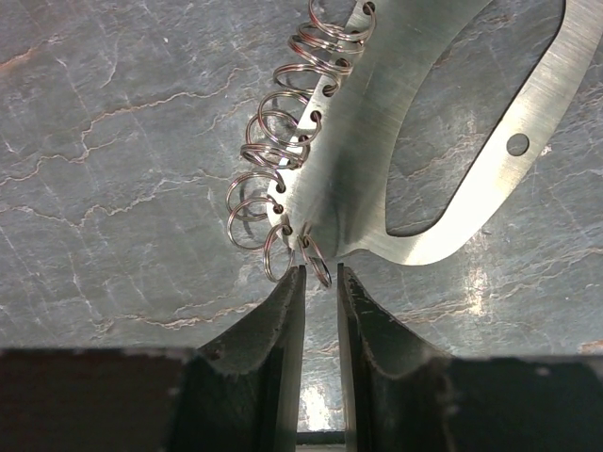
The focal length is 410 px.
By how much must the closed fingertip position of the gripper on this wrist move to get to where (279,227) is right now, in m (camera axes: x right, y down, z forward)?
(-0.015, -0.018, 0.009)

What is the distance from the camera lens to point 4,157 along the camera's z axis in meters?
0.175

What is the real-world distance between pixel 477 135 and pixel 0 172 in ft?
0.637

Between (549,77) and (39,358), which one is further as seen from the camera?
(549,77)

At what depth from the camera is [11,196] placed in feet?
0.591

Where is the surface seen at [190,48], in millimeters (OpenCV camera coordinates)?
(-40, -65, 151)

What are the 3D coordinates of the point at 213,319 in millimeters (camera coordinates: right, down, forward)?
(-39, 42, 184)

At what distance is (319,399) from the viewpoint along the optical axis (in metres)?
0.189

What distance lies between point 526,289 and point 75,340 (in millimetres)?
204

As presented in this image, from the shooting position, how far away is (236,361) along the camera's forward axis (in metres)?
0.071

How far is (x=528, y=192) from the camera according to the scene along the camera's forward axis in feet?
0.486

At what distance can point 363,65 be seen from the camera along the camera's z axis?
14.4 centimetres

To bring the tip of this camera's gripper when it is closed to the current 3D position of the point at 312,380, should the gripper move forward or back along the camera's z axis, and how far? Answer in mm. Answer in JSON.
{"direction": "forward", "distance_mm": 37}

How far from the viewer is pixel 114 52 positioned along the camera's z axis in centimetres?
15.6

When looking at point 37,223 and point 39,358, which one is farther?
point 37,223

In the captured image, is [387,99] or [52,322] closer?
[387,99]

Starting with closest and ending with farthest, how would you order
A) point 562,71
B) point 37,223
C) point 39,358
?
point 39,358, point 562,71, point 37,223

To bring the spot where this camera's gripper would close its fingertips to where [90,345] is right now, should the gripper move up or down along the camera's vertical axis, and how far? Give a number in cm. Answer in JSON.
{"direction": "down", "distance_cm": 3.8}

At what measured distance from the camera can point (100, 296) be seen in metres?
0.189

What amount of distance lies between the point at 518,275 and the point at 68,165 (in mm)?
189

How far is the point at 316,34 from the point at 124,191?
9.9 cm

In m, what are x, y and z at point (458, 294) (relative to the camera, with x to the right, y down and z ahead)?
(0.065, 0.028, 0.164)

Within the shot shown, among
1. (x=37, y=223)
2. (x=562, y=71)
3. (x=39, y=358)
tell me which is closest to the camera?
(x=39, y=358)

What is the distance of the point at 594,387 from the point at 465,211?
131 mm

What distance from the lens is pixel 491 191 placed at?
0.150 meters

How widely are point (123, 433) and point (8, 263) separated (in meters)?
0.200

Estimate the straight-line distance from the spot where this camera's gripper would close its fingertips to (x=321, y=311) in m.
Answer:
0.031
